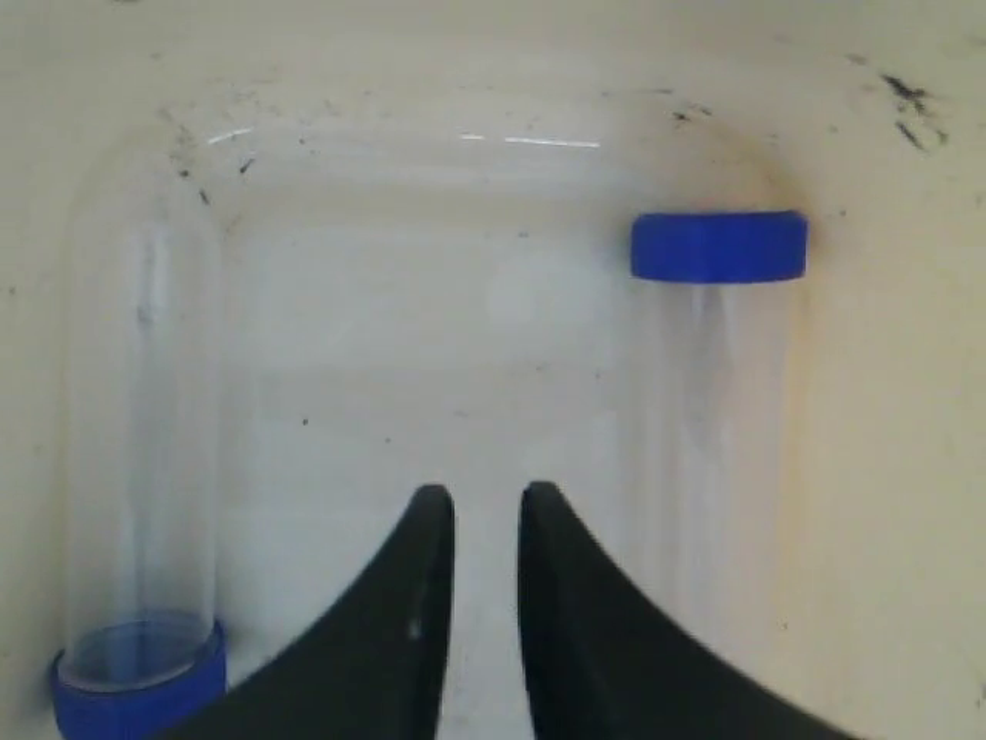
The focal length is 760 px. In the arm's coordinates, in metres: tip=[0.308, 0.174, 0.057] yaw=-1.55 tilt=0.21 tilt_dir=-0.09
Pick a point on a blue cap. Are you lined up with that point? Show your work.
Blue cap: at (675, 247)
Going straight down, the gripper lands at: (478, 436)
Error right in the image ≈ 0.038 m
Error up in the image ≈ 0.045 m
Image right, in the arm's axes = (cos(yaw), sin(yaw)) = (cos(-1.55), sin(-1.55)) = (0.021, -1.000)
Image up, in the arm's axes = (-sin(yaw), cos(yaw)) = (1.000, 0.021)
Move = error right × image right + error up × image up = 0.038 × (0.021, -1.000) + 0.045 × (1.000, 0.021) = (0.046, -0.037) m
New position = tip + move = (0.308, 0.174) + (0.046, -0.037) = (0.354, 0.137) m
Distance to move = √(0.046² + (-0.037)²) = 0.059 m
Lined up (within 0.02 m)? 0.059 ≥ 0.02, so no
